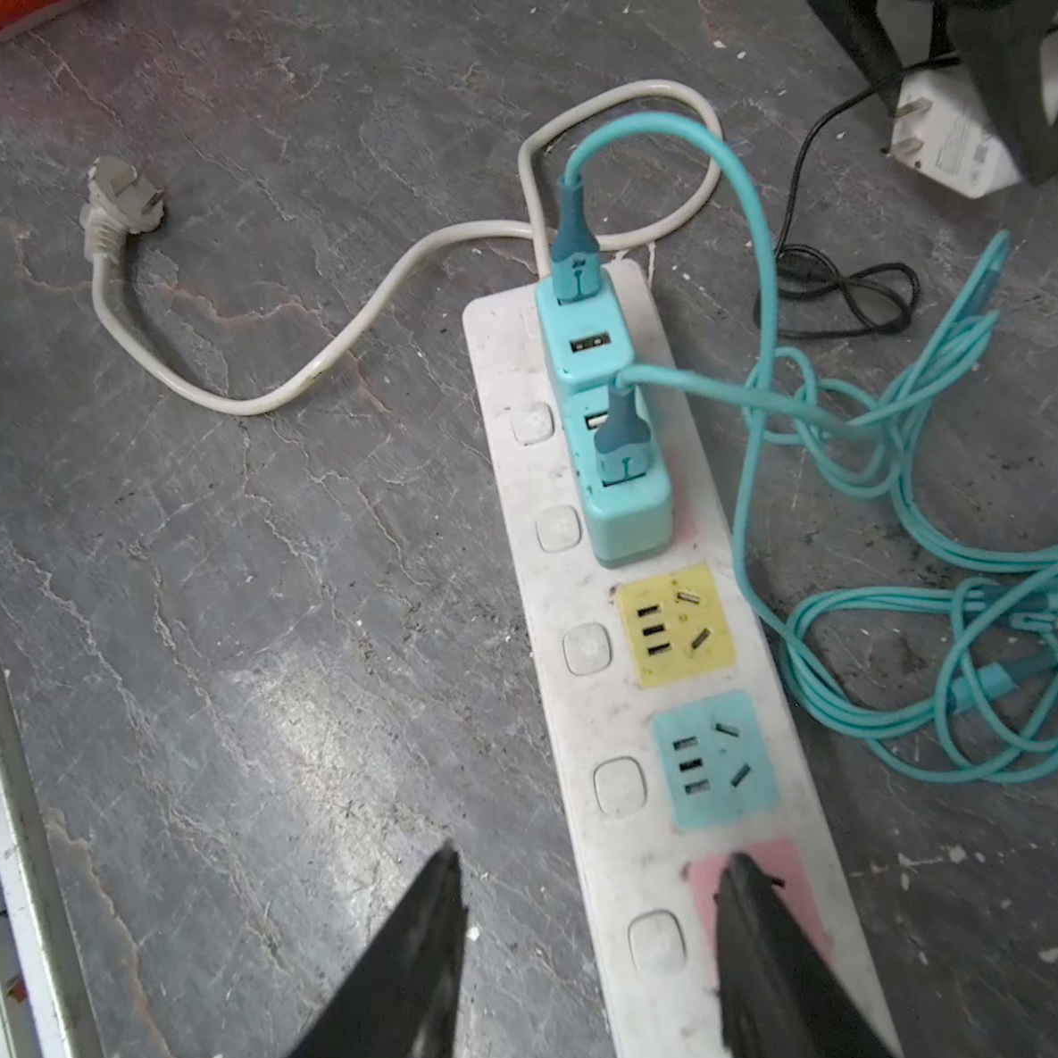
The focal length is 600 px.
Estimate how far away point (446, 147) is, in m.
0.316
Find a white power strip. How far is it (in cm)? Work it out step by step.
Position in the image: (649, 801)
Edge pixels: (545, 708), (770, 657)
Apparent span = √((770 - 545)² + (708 - 657)²) = 231 px
True span ≈ 7.6 cm
Depth = focal length × true span / apparent span = 600 × 7.6 / 231 = 19.7 cm
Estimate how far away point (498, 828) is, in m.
0.216
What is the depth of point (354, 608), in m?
0.244
